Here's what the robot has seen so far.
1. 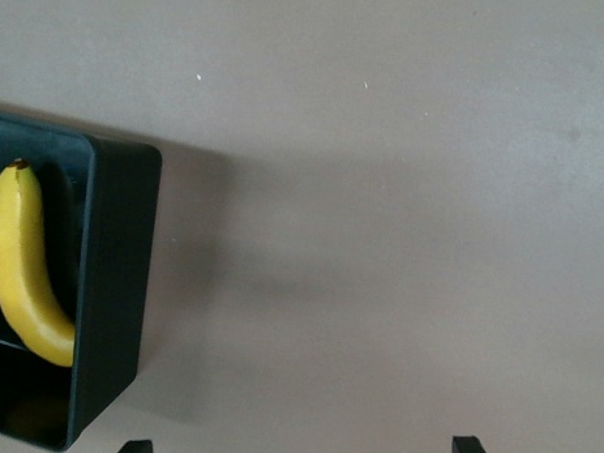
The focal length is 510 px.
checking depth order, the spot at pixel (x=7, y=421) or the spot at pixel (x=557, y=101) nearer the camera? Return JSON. {"value": "spot at pixel (x=557, y=101)"}
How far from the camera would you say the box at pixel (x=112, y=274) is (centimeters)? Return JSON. {"value_cm": 39.2}
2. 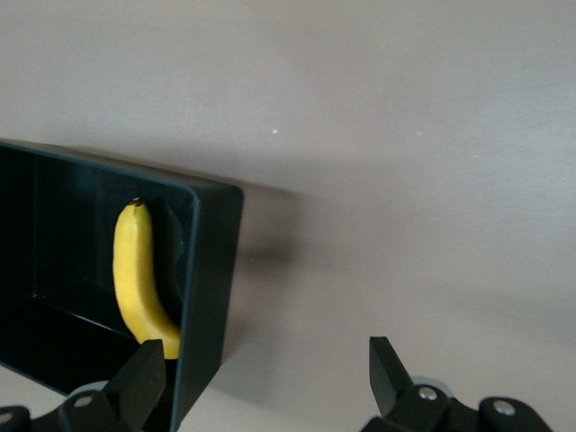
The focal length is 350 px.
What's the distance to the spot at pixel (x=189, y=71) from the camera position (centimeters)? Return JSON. {"value_cm": 36.3}
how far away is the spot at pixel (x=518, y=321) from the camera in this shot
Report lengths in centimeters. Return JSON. {"value_cm": 29.8}
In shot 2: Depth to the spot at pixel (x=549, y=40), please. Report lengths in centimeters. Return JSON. {"value_cm": 26.2}
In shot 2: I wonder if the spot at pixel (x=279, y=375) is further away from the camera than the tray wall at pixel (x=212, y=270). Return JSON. {"value": true}
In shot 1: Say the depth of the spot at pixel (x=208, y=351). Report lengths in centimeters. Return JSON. {"value_cm": 45.2}
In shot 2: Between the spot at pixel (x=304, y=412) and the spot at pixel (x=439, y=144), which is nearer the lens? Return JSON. {"value": "spot at pixel (x=439, y=144)"}
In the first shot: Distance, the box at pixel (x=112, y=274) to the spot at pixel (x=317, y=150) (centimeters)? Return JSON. {"value_cm": 18.3}
